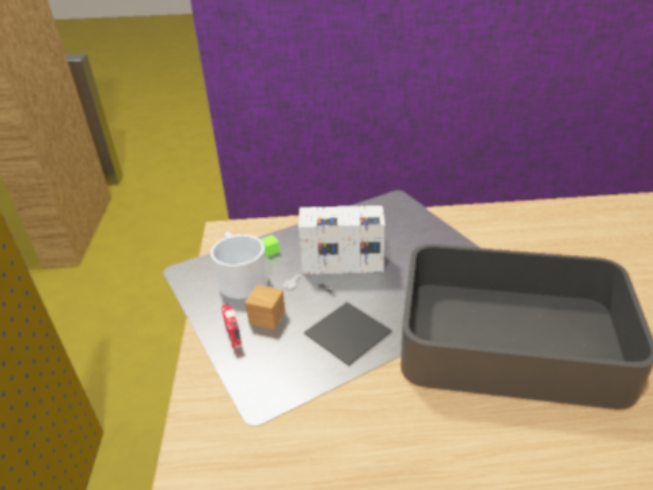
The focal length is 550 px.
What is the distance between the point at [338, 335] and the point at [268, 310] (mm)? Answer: 104 mm
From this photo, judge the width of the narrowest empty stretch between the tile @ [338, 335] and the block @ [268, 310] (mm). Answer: 42 mm
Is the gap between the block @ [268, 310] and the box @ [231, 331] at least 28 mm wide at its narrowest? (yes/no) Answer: no
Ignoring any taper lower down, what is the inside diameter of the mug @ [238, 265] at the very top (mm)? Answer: 74 mm
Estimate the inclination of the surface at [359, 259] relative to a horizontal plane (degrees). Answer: 90 degrees
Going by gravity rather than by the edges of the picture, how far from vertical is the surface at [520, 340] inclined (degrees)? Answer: 90 degrees
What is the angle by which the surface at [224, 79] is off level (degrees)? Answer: 90 degrees
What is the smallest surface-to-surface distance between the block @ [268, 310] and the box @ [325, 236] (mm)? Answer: 88 mm
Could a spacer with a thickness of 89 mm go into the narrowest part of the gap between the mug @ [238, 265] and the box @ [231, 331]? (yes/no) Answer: no
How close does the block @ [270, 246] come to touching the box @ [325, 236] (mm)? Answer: 42 mm
